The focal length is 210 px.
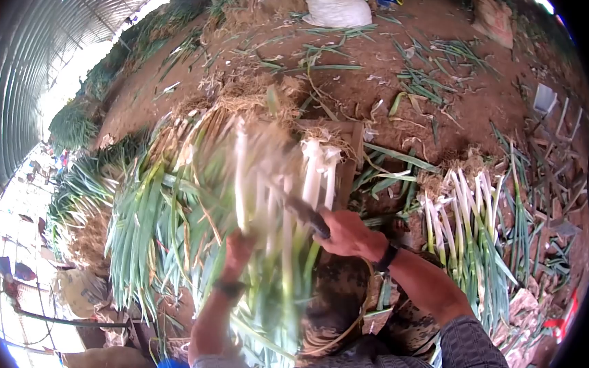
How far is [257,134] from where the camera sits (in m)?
0.72

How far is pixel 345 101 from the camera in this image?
110.1cm

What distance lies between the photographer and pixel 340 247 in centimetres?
37.9

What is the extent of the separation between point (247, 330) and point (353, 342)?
0.29 m

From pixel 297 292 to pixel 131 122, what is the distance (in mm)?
2507

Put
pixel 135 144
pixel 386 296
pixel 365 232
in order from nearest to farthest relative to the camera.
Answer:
1. pixel 365 232
2. pixel 386 296
3. pixel 135 144

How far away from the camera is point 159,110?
5.784 ft

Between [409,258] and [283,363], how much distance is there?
54.8 cm

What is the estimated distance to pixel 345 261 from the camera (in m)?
0.43

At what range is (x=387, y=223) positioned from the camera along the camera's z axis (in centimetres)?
81.1

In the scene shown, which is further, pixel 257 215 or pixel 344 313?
pixel 257 215

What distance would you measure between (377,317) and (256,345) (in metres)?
0.53

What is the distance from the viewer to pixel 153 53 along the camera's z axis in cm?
252.8

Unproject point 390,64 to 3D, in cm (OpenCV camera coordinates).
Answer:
(64.6, -78.8, 112.2)

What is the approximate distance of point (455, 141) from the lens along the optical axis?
0.85 m

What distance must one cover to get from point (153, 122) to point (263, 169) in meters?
1.72

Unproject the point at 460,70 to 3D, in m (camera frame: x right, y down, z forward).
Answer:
(1.184, -0.791, 0.968)

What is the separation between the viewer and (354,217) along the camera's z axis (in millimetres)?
415

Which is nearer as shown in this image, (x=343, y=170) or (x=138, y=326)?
(x=343, y=170)

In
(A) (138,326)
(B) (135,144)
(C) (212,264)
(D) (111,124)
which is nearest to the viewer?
(C) (212,264)

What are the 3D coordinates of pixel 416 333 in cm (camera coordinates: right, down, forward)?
(27.6, 33.0, 31.8)

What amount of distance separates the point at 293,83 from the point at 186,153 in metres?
0.48
